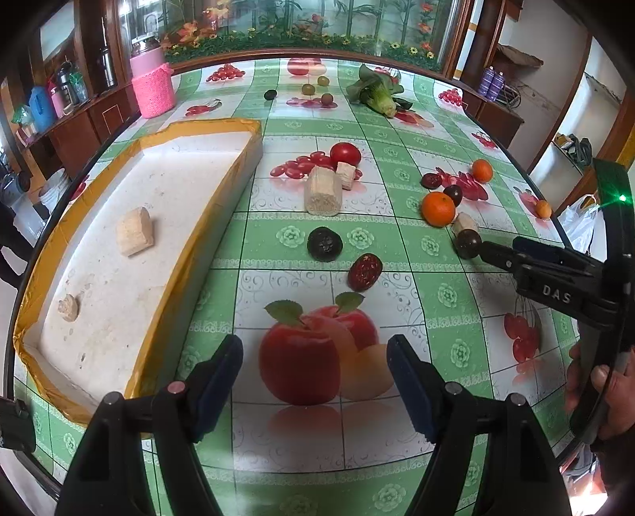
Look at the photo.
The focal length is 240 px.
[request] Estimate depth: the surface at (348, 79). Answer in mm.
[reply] It's 426 mm away.
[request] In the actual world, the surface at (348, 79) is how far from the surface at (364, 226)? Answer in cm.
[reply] ~46.3 cm
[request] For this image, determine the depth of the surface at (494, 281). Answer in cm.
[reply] Its depth is about 18.9 cm.
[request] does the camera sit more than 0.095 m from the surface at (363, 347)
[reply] yes
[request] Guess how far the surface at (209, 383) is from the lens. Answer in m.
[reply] Approximately 0.075 m.
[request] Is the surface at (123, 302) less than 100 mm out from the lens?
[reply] no
